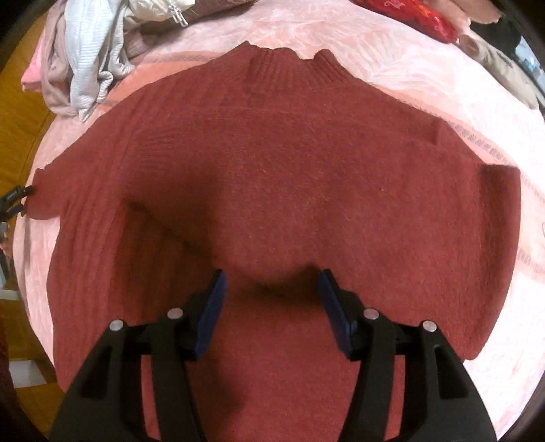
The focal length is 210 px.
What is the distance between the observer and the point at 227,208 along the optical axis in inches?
5.81

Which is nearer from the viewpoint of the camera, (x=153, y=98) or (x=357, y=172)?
(x=357, y=172)

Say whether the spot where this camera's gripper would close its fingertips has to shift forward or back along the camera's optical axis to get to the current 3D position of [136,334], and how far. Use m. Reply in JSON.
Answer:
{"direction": "back", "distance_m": 0.065}

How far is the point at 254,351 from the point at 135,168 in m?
0.193

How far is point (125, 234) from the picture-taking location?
159 millimetres

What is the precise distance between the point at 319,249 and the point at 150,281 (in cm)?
14.1

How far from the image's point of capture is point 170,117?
174 mm

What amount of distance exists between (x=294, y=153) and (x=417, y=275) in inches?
5.02

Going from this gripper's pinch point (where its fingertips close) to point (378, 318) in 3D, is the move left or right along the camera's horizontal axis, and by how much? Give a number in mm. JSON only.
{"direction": "right", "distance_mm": 42}

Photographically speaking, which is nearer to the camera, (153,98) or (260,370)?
(260,370)

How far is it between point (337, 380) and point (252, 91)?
0.252m

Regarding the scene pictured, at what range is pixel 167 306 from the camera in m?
0.145

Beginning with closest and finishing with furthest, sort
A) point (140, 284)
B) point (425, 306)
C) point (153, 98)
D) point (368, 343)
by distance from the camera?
point (368, 343) < point (425, 306) < point (140, 284) < point (153, 98)

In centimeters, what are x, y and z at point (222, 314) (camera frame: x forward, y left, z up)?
(13.5, 3.6, -6.6)

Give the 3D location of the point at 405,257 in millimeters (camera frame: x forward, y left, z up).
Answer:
(122, -91, -25)

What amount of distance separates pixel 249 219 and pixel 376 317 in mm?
102

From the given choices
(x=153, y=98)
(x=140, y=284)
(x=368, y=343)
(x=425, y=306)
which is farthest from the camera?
(x=153, y=98)

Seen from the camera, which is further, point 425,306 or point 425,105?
point 425,105

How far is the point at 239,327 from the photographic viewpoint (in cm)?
13.1

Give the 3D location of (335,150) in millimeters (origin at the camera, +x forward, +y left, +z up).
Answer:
(146, -47, 54)

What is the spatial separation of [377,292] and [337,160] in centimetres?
9.8

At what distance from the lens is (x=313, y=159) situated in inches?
5.77

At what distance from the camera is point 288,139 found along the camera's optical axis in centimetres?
15.3

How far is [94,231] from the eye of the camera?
0.160m

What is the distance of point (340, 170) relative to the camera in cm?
14.2

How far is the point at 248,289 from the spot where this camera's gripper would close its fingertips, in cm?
2.1

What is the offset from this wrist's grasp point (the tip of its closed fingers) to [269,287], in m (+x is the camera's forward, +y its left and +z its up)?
(0.005, 0.004, -0.007)
